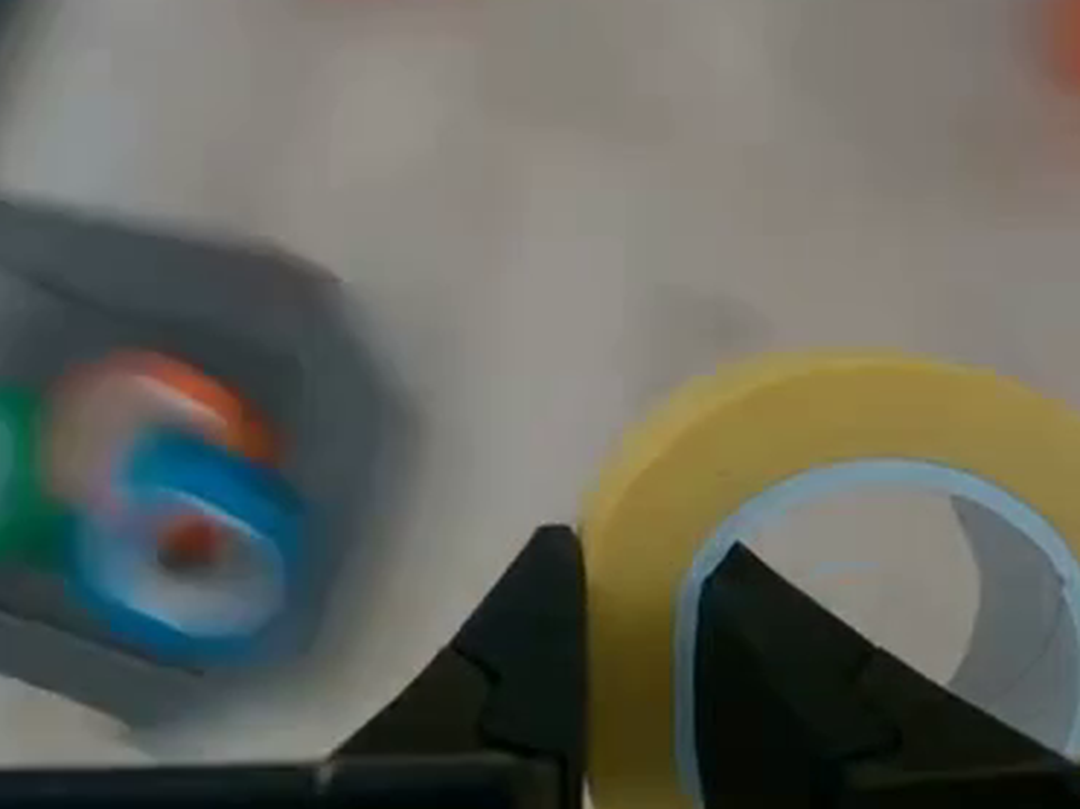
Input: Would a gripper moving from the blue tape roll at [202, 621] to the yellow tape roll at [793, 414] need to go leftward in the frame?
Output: No
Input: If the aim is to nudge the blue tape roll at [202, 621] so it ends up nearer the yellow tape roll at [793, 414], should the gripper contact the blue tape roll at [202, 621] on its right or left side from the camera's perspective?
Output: Left
